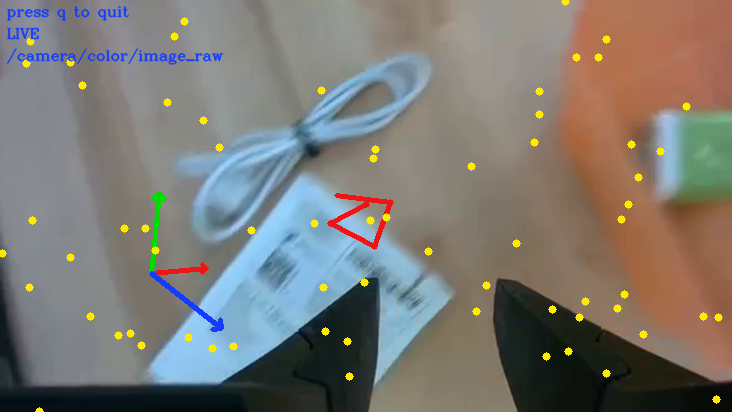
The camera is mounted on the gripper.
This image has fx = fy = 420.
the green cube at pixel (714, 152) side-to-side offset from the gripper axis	95 mm to the right
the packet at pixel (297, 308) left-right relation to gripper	Left
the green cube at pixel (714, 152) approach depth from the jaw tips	46 mm
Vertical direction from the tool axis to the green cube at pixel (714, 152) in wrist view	Up
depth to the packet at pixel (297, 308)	178 mm
